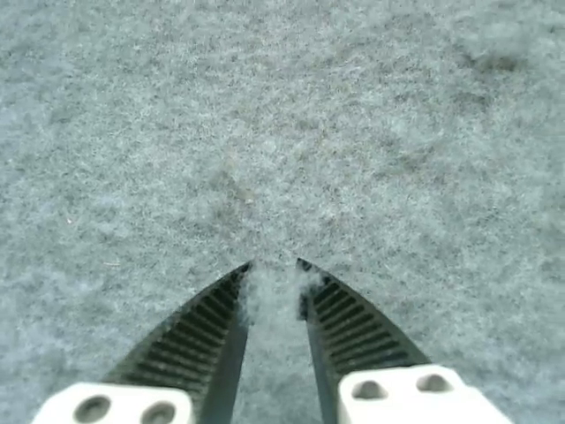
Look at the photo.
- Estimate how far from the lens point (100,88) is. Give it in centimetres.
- I'd estimate 18.0 cm.
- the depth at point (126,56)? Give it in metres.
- Roughly 0.185 m from the viewpoint.
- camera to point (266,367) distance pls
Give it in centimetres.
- Roughly 14.6 cm from the viewpoint.
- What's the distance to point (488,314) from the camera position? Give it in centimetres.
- I'd estimate 15.0 cm.
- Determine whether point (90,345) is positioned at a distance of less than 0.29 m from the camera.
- yes
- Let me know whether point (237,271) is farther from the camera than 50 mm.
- yes
